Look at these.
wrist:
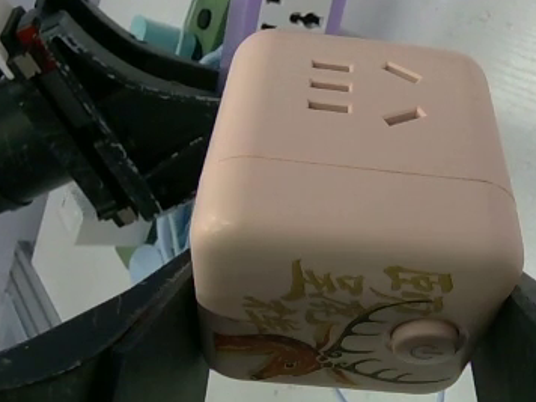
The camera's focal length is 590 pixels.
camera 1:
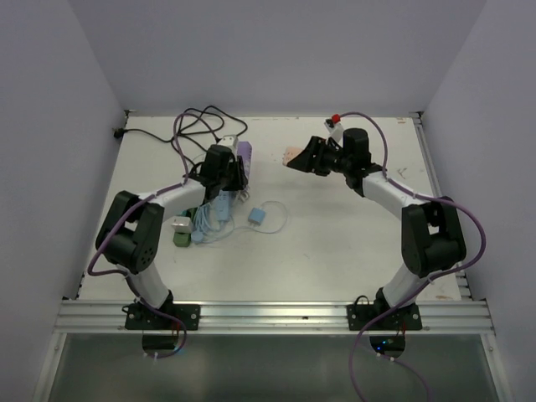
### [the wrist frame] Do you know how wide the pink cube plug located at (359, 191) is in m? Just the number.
0.056

